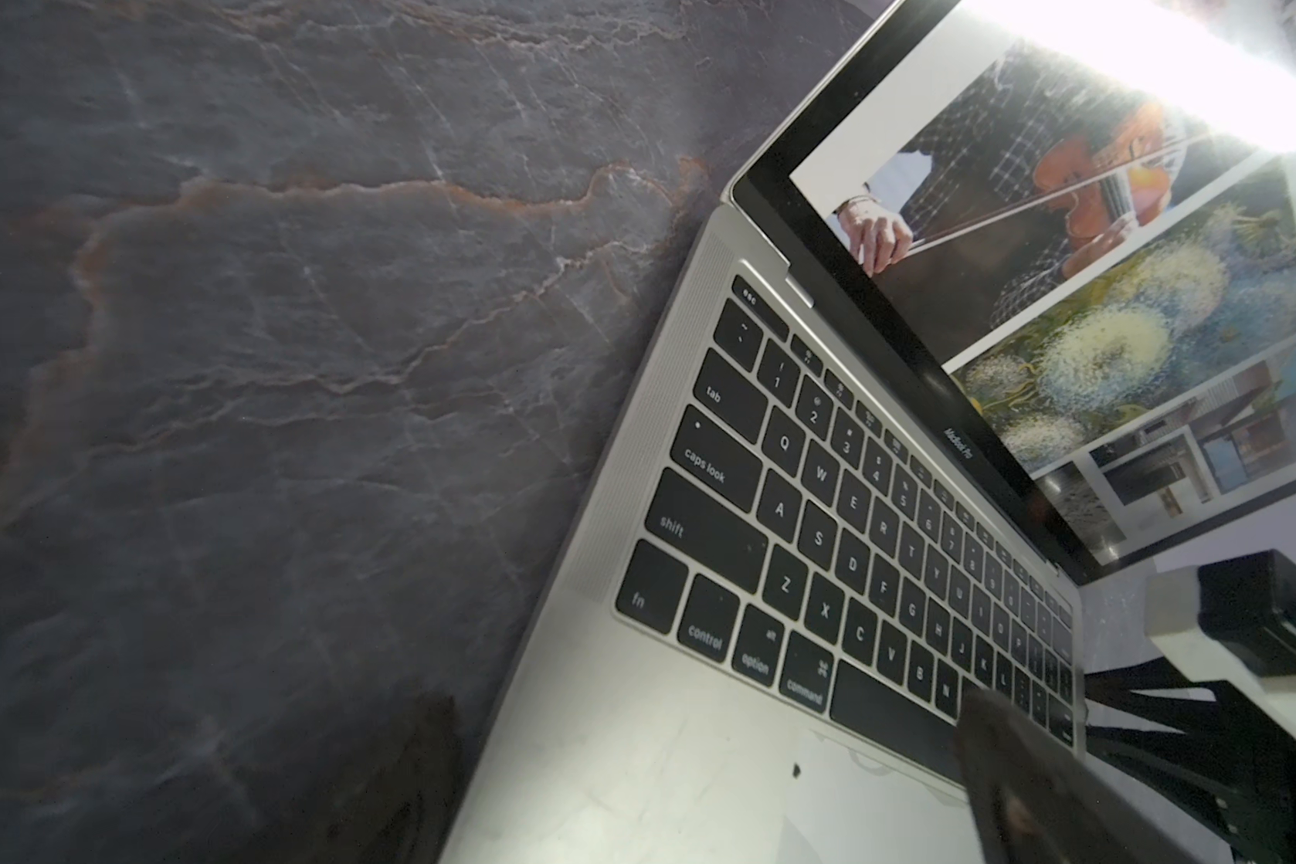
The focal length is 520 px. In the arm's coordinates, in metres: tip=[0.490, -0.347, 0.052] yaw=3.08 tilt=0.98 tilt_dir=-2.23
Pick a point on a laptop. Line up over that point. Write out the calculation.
Laptop: at (823, 562)
Spot straight below the gripper: (617, 701)
Gap right in the picture ≈ 0.073 m
Gap up in the picture ≈ 0.031 m
Picture right, in the arm's axes = (cos(yaw), sin(yaw)) = (cos(3.08), sin(3.08)) = (-0.998, 0.062)
Picture up, in the arm's axes = (-sin(yaw), cos(yaw)) = (-0.062, -0.998)
Move = gap right · picture right + gap up · picture up = 0.073 · (-0.998, 0.062) + 0.031 · (-0.062, -0.998) = (-0.075, -0.026) m
Goal = tip + move = (0.490, -0.347) + (-0.075, -0.026) = (0.415, -0.373) m
Distance to move = √((-0.075)² + (-0.026)²) = 0.079 m
Already lined up (within 0.02 m)? 0.079 ≥ 0.02, so no
